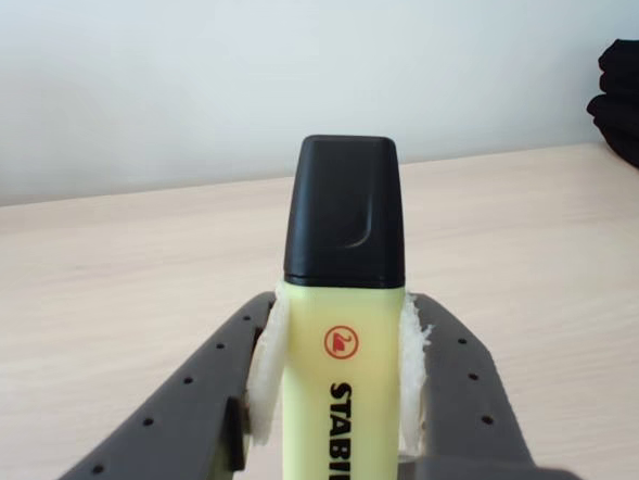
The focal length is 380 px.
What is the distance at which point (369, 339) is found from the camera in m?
0.106

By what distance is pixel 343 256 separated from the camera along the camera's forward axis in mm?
108

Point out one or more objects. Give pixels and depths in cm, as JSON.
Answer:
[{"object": "pen", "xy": [341, 345], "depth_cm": 10.6}]

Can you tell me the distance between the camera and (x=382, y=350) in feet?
0.350

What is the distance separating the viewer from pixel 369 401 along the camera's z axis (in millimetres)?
107

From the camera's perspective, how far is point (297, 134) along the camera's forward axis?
594mm

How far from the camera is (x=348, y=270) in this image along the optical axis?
0.352 ft
